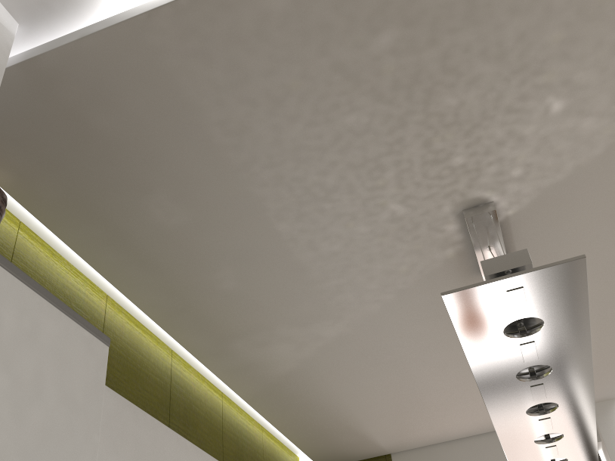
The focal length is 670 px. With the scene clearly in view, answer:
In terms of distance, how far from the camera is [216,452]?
3210 millimetres

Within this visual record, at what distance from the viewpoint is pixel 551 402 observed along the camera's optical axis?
2.10m

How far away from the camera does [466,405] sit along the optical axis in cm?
380

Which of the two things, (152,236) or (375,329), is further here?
(375,329)

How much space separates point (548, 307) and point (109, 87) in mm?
1281

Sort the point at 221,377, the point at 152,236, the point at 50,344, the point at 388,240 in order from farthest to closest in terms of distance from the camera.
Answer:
the point at 221,377 > the point at 388,240 > the point at 152,236 > the point at 50,344

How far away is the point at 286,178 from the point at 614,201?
1.22 m

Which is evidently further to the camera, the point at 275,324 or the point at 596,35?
the point at 275,324

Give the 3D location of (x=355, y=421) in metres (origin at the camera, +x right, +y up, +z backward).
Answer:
(0.27, -1.09, -3.84)

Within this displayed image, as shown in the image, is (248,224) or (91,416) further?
(248,224)

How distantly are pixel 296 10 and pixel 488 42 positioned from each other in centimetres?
54

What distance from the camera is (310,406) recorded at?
362 cm

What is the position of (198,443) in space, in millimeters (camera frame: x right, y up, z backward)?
(-497, -969, -3060)

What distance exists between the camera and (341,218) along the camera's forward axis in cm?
238

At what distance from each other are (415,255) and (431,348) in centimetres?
80

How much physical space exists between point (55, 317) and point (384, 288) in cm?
151

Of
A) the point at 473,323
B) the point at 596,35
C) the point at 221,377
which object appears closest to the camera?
the point at 473,323

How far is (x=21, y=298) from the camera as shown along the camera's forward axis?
1455 mm

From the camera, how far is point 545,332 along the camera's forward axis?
1.73m

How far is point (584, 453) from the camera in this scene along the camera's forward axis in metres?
2.53

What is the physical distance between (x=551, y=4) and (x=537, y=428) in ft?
4.50

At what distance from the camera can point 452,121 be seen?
80.8 inches

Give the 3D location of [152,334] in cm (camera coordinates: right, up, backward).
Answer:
(-68, -46, -295)
